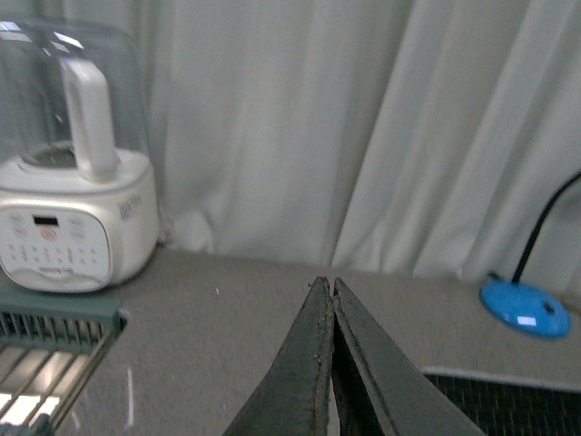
What's the camera's distance to the spot at pixel 14,145?
50.3 centimeters.
distance from camera to the spot at pixel 381,311?
57.5 centimeters.
What is the true 3D distance from the spot at pixel 221,292 to the spot at pixel 493,417?
39.8 centimeters.
What's the distance from my viewpoint to the spot at pixel 221,292?
57.5 centimeters.
The spot at pixel 521,229 from the spot at pixel 103,70, distance?
71.9 centimeters.
Could you estimate how far the spot at pixel 103,70 is from the camera?
50.0 centimeters.
